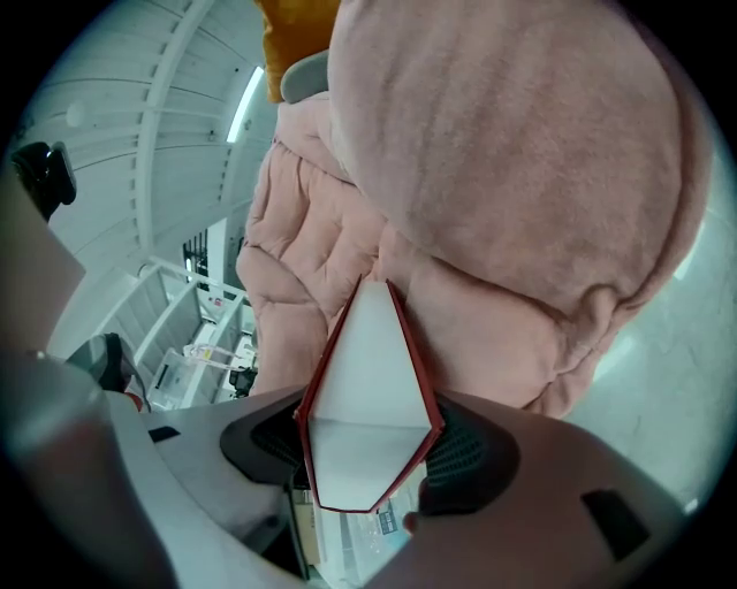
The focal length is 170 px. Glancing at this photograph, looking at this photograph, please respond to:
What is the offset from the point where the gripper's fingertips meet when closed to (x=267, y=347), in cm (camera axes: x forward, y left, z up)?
(29.7, 25.4, -7.5)

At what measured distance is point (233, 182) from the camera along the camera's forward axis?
8.579 ft

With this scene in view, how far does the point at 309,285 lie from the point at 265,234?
250 mm

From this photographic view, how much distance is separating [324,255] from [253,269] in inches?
11.41

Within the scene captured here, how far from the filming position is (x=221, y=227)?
9.749ft

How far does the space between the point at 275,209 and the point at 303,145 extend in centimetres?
22.8

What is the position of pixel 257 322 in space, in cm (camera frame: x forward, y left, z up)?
(50.4, 36.0, -7.8)

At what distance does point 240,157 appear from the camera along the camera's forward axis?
7.742ft

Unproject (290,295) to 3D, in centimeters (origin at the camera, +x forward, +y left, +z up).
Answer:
(53.9, 25.4, 1.1)

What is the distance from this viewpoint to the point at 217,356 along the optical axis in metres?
0.89

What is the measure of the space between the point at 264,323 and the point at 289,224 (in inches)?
12.59

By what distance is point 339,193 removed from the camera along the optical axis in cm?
39.9

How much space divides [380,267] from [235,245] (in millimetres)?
5239

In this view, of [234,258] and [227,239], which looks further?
[234,258]

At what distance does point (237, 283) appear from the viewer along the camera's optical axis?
4755 millimetres

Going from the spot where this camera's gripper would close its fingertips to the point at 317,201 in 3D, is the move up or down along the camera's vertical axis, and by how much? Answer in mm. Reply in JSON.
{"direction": "up", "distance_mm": 329}

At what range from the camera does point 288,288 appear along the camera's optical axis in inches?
21.39

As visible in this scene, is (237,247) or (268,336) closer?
(268,336)

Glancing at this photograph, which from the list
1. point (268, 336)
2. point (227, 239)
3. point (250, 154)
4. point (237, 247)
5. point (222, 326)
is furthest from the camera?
point (237, 247)

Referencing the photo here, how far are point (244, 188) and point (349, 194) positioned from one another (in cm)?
476.8

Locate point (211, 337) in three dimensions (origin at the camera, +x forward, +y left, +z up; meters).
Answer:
(0.867, 1.000, -0.249)

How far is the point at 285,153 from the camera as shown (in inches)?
15.91

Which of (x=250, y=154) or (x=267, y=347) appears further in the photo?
(x=250, y=154)

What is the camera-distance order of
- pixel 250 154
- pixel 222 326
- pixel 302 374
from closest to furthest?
pixel 302 374
pixel 222 326
pixel 250 154

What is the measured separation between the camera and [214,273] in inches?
141.23

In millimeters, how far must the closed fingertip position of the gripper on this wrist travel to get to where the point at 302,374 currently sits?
314
